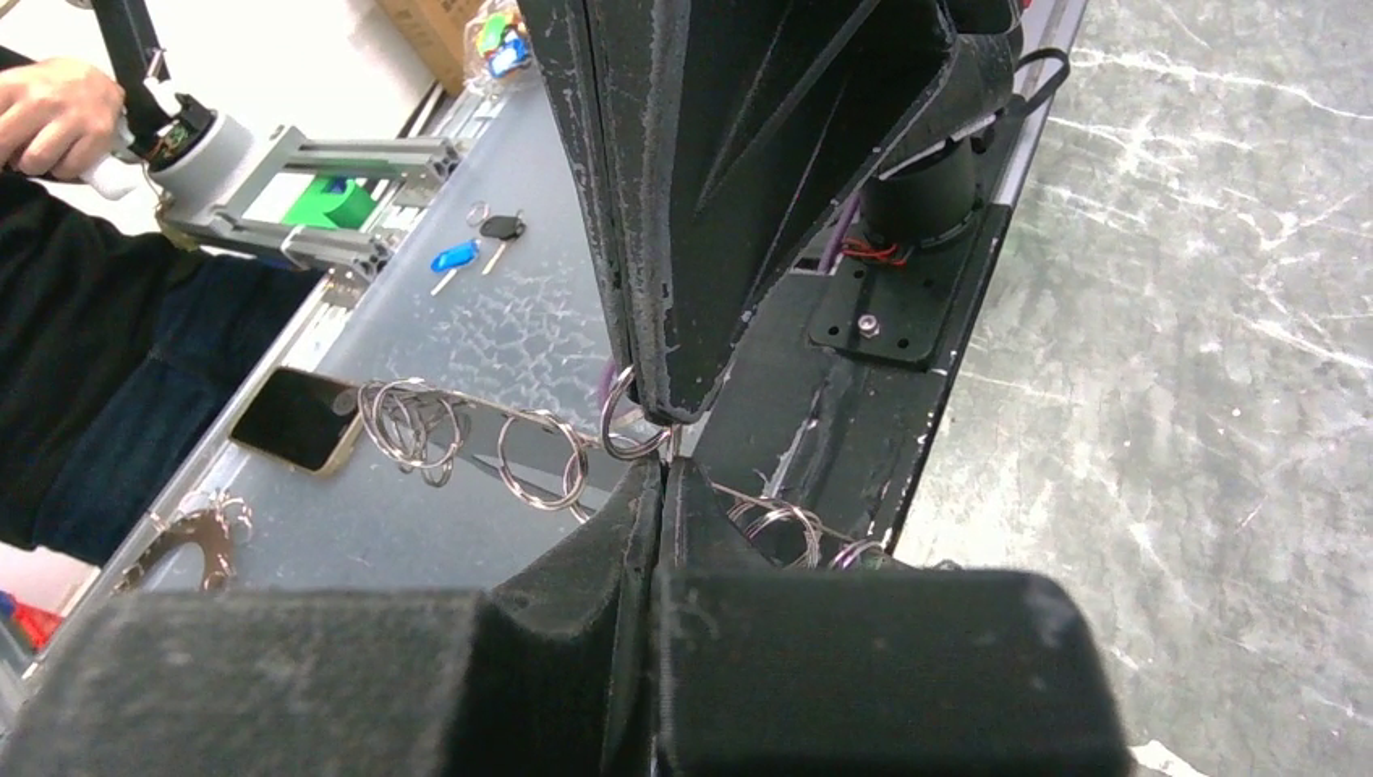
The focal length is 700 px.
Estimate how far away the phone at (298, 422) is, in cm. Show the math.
Real size ≈ 7.4 cm
Edge pixels: (284, 460), (318, 374)
Size in the image = √((318 − 284)² + (460 − 374)²) = 92 px
Depth = focal length × real size / size in the image = 700 × 7.4 / 92 = 56.3 cm
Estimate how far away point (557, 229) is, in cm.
55.5
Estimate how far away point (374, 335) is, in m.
0.580
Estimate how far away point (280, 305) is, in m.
0.849
